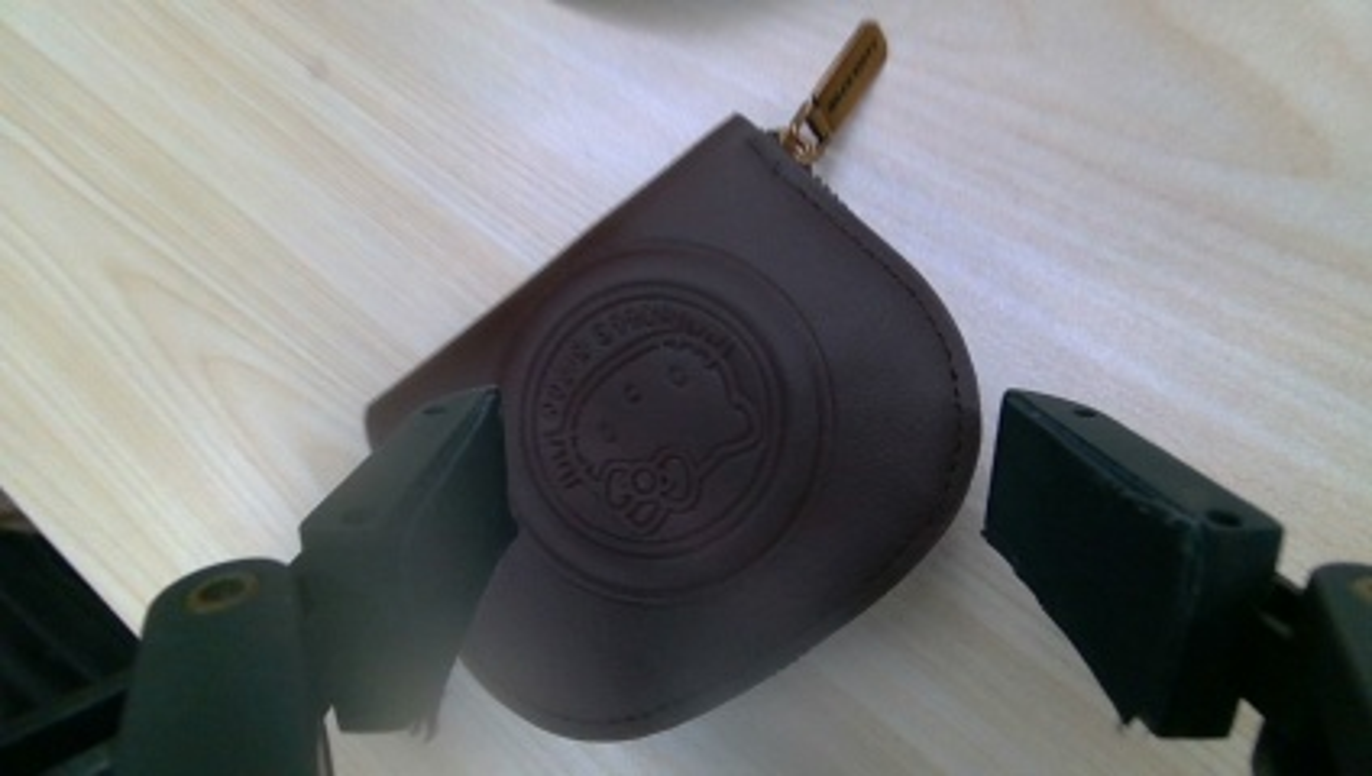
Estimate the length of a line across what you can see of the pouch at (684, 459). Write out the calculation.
Physical span: about 8.3 cm
Opposite edges: (537, 276), (825, 634)
Apparent span = sqrt((825 - 537)^2 + (634 - 276)^2) = 459 px
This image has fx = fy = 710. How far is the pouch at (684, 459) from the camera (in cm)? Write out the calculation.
Depth = focal length * physical span / apparent span = 710 * 8.3 / 459 = 12.8 cm
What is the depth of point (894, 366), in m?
0.12
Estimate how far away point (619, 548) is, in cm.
12.5
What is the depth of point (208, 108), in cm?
19.0
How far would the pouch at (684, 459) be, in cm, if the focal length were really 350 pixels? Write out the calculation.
Depth = focal length * physical span / apparent span = 350 * 8.3 / 459 = 6.3 cm
